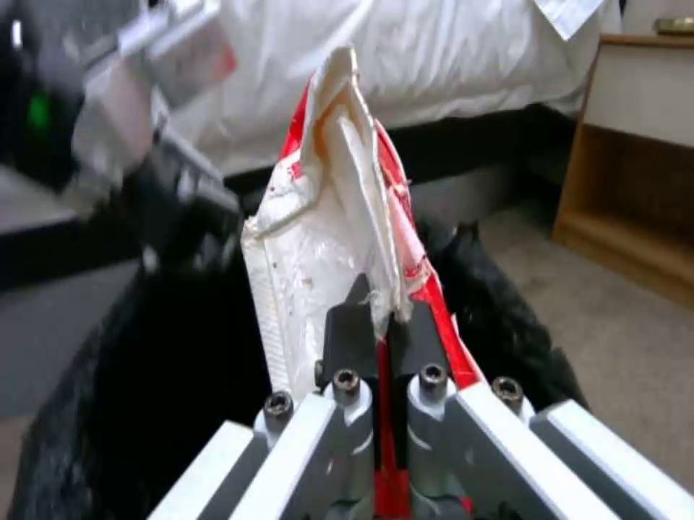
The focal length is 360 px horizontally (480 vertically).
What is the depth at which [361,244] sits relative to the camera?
0.14 metres

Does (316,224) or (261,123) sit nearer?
(316,224)

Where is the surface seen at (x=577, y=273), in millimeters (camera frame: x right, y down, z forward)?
(611, 33, 940)

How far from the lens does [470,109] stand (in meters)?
0.76

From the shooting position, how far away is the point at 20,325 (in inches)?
19.80

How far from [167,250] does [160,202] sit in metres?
0.02

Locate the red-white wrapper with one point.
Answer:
[340, 216]

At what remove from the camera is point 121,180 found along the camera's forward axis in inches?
6.68

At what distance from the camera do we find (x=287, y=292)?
15.0cm

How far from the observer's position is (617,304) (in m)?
0.84

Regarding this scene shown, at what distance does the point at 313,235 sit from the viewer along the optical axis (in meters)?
0.15

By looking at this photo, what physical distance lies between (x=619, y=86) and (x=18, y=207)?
1170 millimetres

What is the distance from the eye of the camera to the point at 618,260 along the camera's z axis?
3.103 feet

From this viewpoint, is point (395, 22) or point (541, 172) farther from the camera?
point (541, 172)

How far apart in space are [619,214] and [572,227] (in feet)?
0.57

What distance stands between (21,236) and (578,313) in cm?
101.8

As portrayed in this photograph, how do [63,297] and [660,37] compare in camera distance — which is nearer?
[63,297]

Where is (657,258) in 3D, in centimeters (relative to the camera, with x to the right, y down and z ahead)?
(77.5, 0.3, 88.2)
